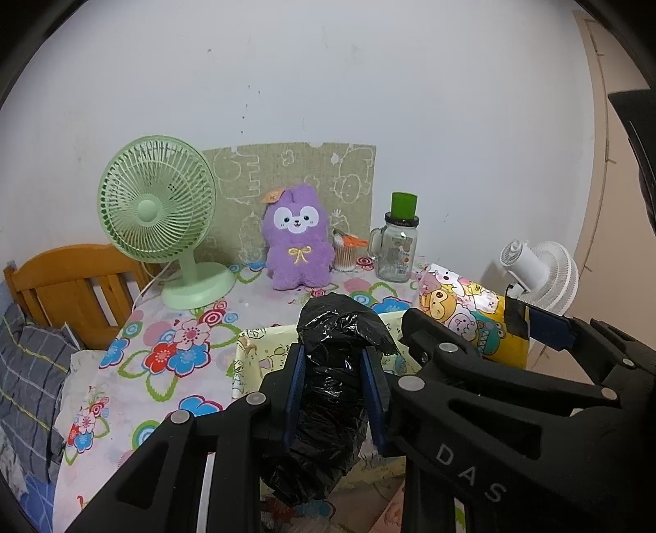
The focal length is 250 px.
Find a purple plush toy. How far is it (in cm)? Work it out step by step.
Location: (297, 242)
Endpoints: (265, 242), (327, 234)
Apparent size = sqrt((327 - 265)**2 + (242 - 234)**2) = 63 px
Real size ~ 12.7 cm
Depth = focal length * real size / apparent size = 250 * 12.7 / 63 = 50.4 cm
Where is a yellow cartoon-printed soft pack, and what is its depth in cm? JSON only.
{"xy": [463, 308], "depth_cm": 11.8}
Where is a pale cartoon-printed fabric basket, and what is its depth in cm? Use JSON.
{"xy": [248, 353], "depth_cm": 23.7}
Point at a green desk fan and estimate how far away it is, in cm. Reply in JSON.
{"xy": [158, 205], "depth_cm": 29.0}
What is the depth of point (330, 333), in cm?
11.1
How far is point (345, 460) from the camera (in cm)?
8.7
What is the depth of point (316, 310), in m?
0.122
